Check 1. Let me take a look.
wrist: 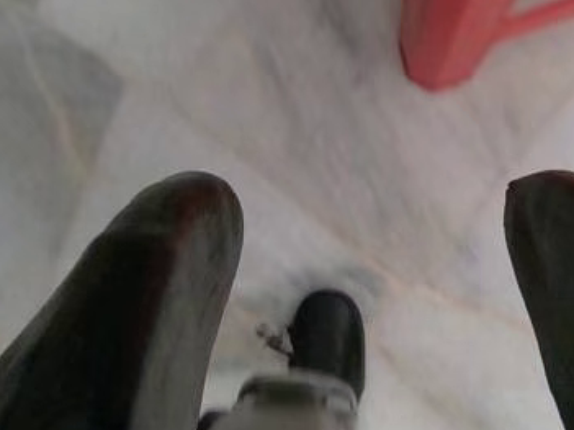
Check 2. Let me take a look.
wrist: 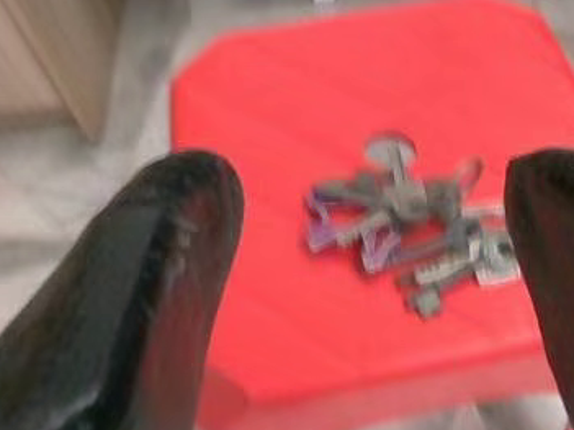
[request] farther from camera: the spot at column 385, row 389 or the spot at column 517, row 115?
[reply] the spot at column 517, row 115
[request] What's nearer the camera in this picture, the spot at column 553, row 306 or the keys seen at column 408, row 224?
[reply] the spot at column 553, row 306
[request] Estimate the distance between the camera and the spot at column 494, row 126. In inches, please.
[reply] about 15.2 inches
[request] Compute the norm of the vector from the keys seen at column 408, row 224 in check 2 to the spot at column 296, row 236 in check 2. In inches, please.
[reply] about 2.4 inches
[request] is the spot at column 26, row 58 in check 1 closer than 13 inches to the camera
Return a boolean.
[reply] false
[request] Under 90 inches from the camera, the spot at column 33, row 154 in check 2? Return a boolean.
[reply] true
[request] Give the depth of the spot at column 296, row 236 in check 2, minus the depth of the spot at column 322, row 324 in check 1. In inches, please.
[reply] -10.8 inches
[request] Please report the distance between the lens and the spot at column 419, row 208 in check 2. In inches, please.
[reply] about 13.8 inches
